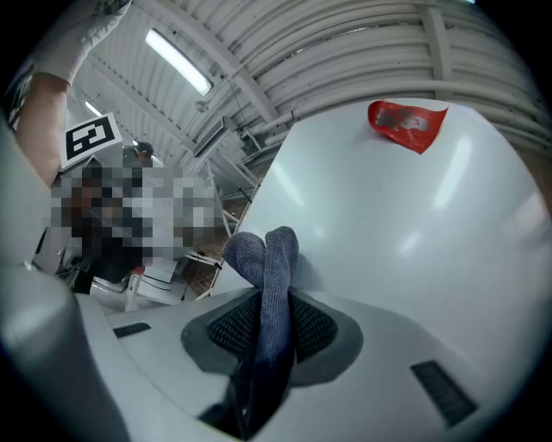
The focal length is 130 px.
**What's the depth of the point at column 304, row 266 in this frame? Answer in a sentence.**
The camera's distance to the point at column 304, row 266 comes out to 126 millimeters.

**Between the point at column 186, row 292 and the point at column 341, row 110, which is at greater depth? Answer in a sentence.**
Of the pair the point at column 186, row 292 and the point at column 341, row 110, the one farther out is the point at column 186, row 292.

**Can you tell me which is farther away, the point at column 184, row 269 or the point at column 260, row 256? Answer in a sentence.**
Measured from the camera, the farther of the point at column 184, row 269 and the point at column 260, row 256 is the point at column 184, row 269.

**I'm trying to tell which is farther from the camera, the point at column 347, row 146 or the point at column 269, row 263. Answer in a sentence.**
Between the point at column 347, row 146 and the point at column 269, row 263, the object deeper in the scene is the point at column 347, row 146.

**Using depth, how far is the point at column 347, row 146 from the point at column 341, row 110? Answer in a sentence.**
Measured in 3D, the distance from the point at column 347, row 146 to the point at column 341, row 110 is 170 millimeters.

